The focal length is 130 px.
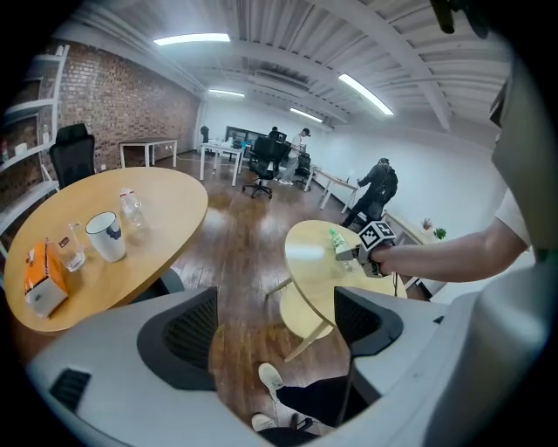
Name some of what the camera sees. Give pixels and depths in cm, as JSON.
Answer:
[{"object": "bottle", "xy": [338, 245], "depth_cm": 48.3}]

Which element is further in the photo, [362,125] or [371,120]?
[362,125]

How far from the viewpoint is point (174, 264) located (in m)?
0.914

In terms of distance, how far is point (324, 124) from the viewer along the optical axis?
15.405 feet

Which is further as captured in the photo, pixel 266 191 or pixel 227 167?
pixel 227 167

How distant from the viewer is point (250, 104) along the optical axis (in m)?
4.132

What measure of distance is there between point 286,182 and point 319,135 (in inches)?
123.79

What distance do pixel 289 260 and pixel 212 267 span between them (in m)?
0.919

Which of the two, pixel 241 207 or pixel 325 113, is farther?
pixel 325 113

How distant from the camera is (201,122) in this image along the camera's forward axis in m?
4.260

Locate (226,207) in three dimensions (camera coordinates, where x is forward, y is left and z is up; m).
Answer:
(1.896, 0.805, 0.190)

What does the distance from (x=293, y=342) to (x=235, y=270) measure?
0.731 metres

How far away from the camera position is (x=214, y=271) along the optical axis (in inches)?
39.88

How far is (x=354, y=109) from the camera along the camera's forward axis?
3033 millimetres

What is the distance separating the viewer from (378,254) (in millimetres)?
310

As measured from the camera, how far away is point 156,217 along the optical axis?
334 millimetres

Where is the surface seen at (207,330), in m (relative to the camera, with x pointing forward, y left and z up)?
(0.080, 0.059, -0.089)

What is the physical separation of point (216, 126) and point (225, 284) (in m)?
5.984
